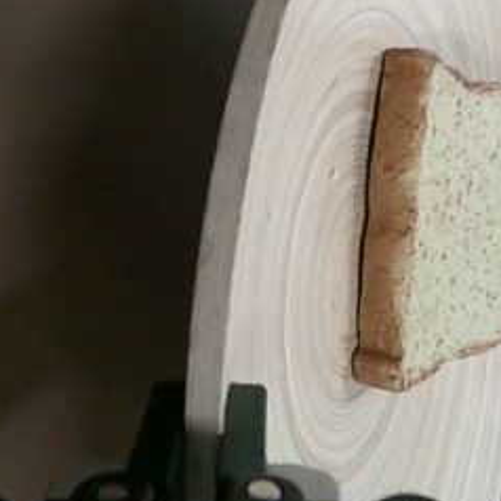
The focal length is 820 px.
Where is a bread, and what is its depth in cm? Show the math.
Pixel: (464, 167)
Opposite edges: (448, 361), (471, 82)
Size in pixels = √((471 − 448)² + (361 − 82)²) = 280 px
Real size ≈ 9.2 cm
Distance from the camera = focal length × real size / size in pixels = 820 × 9.2 / 280 = 26.9 cm
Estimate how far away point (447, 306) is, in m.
0.264
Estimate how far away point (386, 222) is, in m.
0.244
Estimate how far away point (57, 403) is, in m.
0.240
